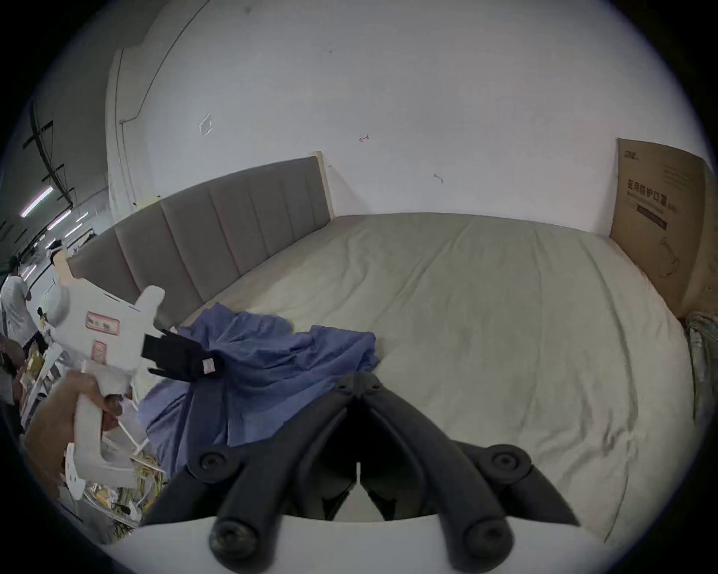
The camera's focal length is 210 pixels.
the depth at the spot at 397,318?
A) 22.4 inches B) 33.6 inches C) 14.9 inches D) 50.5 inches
C) 14.9 inches
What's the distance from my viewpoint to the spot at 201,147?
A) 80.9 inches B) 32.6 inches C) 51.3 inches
C) 51.3 inches
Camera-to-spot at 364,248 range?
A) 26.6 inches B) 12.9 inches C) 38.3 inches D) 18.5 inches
A) 26.6 inches
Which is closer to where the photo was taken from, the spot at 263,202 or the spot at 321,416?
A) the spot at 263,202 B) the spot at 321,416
B) the spot at 321,416
